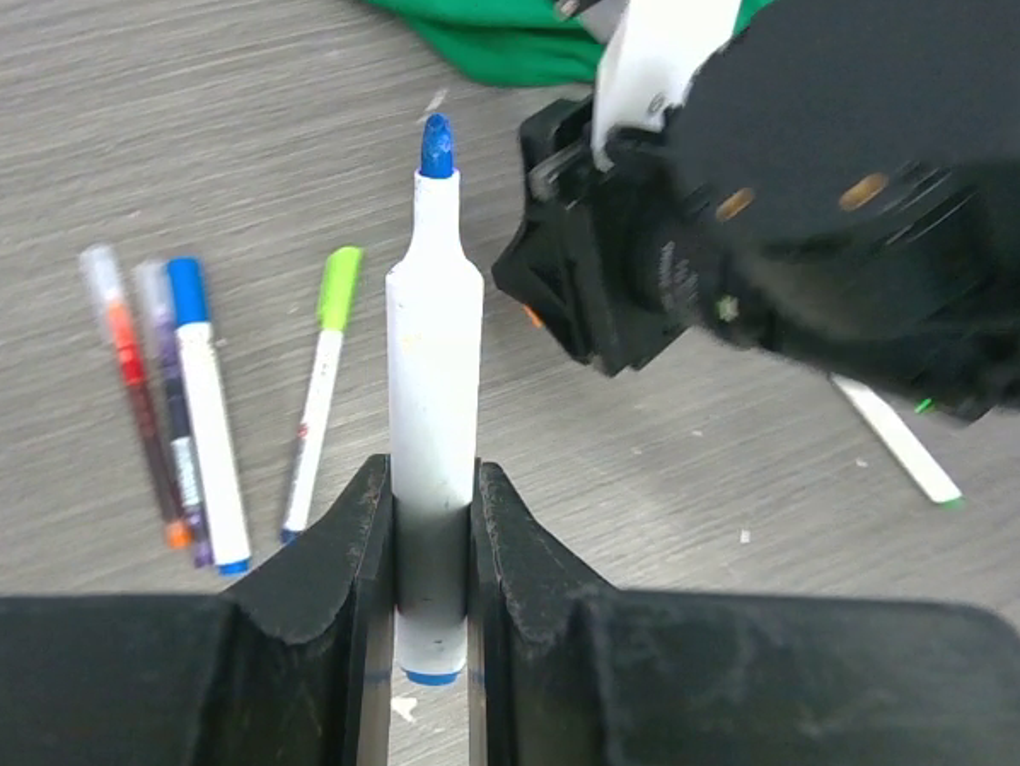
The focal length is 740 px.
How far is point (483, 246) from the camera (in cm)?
36.9
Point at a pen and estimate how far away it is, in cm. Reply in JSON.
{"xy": [98, 258], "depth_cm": 33.5}
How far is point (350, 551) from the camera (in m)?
0.094
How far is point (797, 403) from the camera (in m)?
0.386
